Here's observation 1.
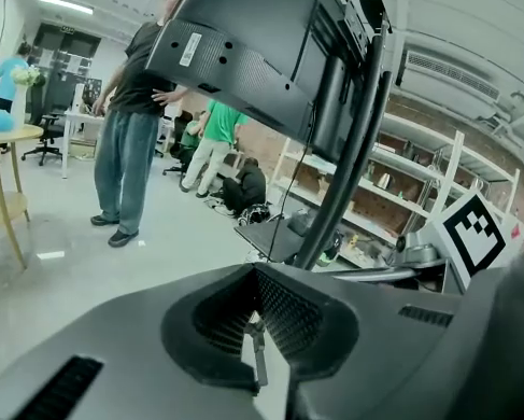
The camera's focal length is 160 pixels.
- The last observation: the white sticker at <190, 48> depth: 17 cm
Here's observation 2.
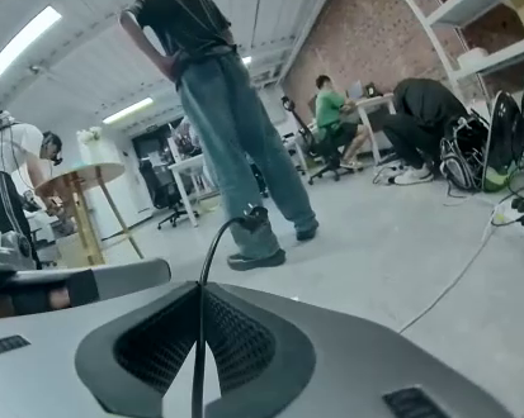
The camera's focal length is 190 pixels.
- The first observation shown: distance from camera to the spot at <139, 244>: 106 cm
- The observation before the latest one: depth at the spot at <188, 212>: 177 cm
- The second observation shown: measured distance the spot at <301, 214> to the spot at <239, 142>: 47 cm
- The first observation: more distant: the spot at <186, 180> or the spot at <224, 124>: the spot at <186, 180>
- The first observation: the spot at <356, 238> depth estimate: 202 cm
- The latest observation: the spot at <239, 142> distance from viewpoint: 84 cm
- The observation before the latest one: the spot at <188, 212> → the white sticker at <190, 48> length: 179 cm
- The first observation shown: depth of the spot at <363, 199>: 228 cm
